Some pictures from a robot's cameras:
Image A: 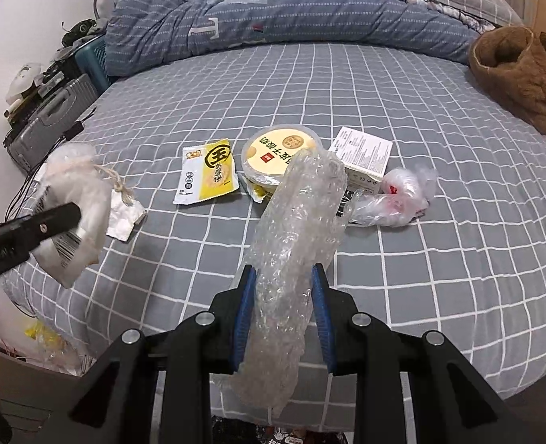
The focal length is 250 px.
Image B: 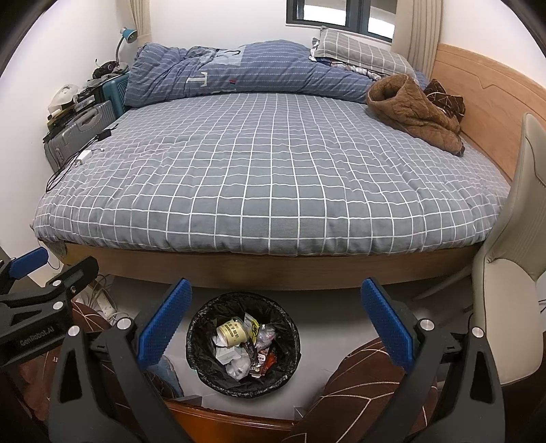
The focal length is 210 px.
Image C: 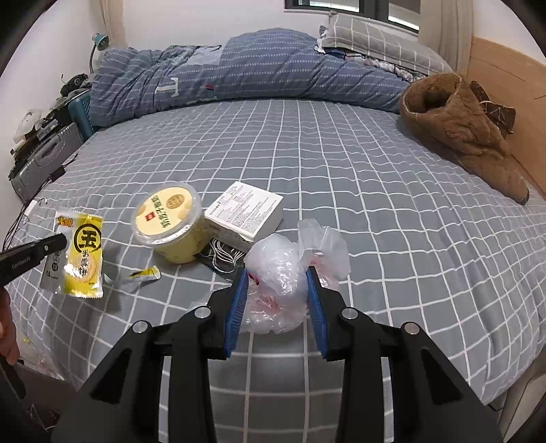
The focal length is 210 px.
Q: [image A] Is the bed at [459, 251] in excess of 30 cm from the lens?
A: No
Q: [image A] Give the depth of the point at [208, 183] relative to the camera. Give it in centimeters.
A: 31.5 cm
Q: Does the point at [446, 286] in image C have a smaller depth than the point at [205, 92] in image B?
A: Yes
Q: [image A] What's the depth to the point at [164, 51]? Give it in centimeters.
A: 72.0 cm
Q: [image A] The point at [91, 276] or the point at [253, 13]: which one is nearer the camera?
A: The point at [91, 276]
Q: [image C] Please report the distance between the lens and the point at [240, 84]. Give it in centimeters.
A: 65.7 cm
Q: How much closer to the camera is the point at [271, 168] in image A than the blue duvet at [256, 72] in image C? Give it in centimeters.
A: 38.0 cm
